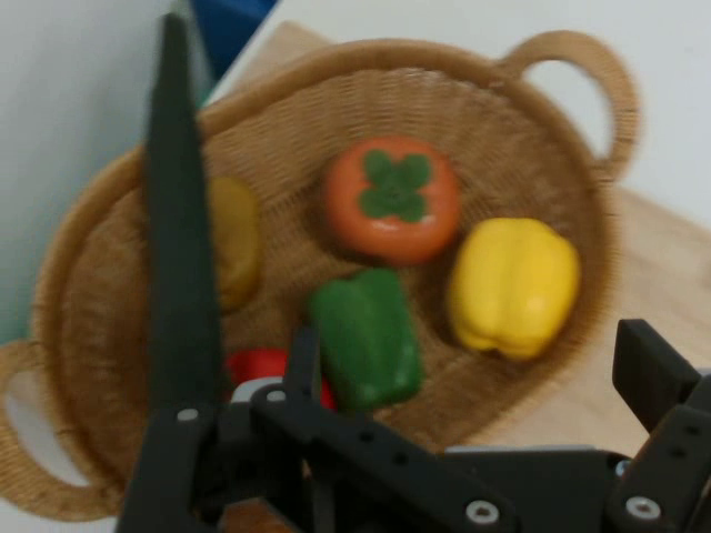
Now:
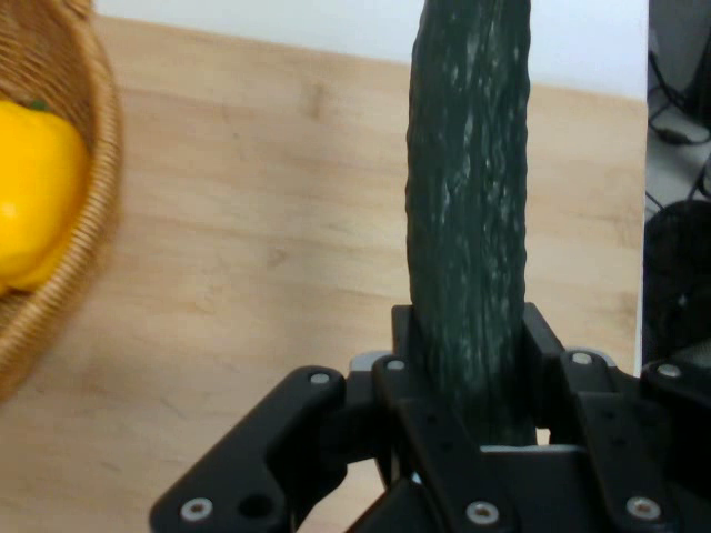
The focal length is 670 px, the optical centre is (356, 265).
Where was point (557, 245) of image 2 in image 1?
out of view
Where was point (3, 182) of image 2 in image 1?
[542, 287]
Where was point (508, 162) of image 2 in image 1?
out of view
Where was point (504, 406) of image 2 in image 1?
out of view
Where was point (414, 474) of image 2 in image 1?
on the gripper
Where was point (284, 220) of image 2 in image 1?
hidden
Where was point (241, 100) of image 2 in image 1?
[655, 258]
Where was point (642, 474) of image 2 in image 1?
on the gripper
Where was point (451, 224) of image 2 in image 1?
out of view
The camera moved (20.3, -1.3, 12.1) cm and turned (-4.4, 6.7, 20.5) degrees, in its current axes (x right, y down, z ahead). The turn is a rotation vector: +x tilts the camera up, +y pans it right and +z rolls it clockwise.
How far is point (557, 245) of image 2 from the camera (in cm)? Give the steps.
Same point in image 1: out of view, so can't triangulate
Depth by eye ≈ 36.1 cm
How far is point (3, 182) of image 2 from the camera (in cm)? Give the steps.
Same point in image 1: (542, 287)
Lens distortion: small
With the camera's turn undone = (542, 287) rotated by (4.4, -6.7, -20.5) degrees = (449, 185)
Shift in x = 449 − 3 = 446 px
Pixels from centre = 449 − 356 = 93 px
Depth = (focal length × move right − pixels from centre × move ahead) / shift = (670 × 20.3 − 93 × 12.1) / 446 = (13601 − 1125.3) / 446 = 12475.7 / 446 = 28.0 cm
